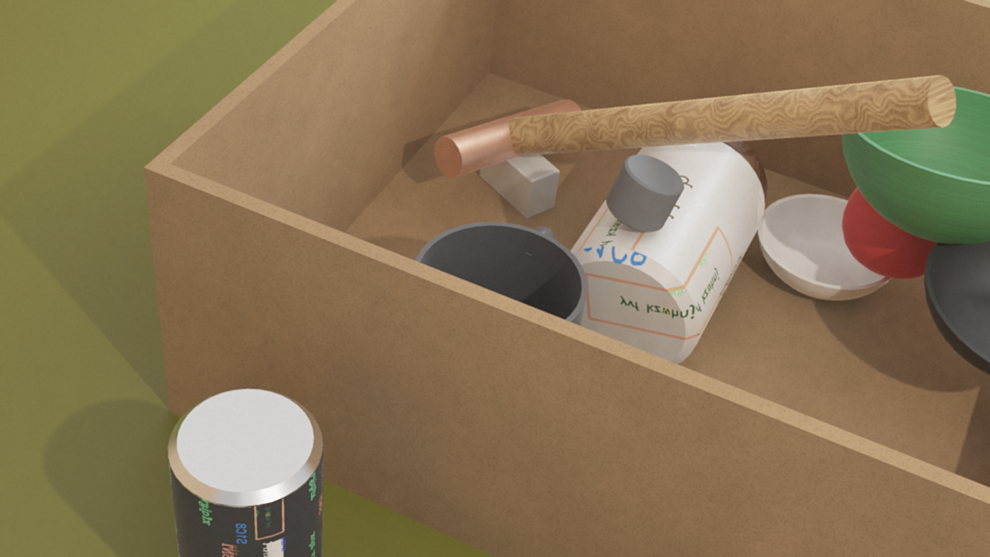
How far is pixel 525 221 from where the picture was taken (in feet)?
2.95

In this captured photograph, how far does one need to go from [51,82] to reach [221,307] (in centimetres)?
37.3

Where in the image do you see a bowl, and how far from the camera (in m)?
[814, 249], 0.898 m

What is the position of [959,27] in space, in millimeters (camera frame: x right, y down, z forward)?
(286, -155, 841)

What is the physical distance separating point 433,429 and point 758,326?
269mm

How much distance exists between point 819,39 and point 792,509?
40.3 cm

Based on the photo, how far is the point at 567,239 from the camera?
889 mm

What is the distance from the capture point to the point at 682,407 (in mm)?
579

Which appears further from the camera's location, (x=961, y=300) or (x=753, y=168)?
(x=753, y=168)

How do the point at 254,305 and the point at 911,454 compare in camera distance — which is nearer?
the point at 254,305

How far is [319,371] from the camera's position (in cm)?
67.5

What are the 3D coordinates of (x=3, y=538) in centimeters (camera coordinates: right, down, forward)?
(-24.6, 13.0, 68.4)

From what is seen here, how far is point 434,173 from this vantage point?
0.93 metres

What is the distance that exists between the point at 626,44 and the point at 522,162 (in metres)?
0.13

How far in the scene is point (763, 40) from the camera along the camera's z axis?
906 mm

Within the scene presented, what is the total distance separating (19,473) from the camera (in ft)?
2.34

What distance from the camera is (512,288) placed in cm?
76.7

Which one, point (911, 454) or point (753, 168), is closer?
point (911, 454)
